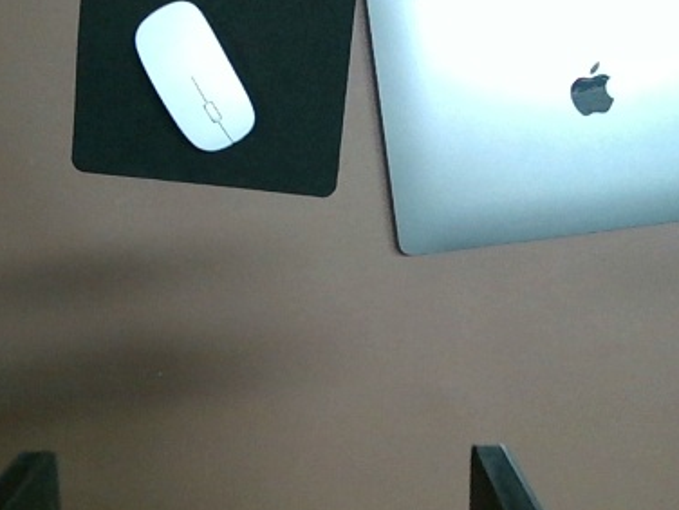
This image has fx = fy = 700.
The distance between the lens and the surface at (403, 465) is 0.581 metres.
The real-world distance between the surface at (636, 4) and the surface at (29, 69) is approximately 0.453 metres.
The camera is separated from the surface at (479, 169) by 0.522 metres.
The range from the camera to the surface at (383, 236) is 0.540 metres.
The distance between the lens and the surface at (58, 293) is 0.556 metres.
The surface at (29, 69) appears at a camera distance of 0.518 metres.
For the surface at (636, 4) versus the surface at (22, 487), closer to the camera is the surface at (22, 487).
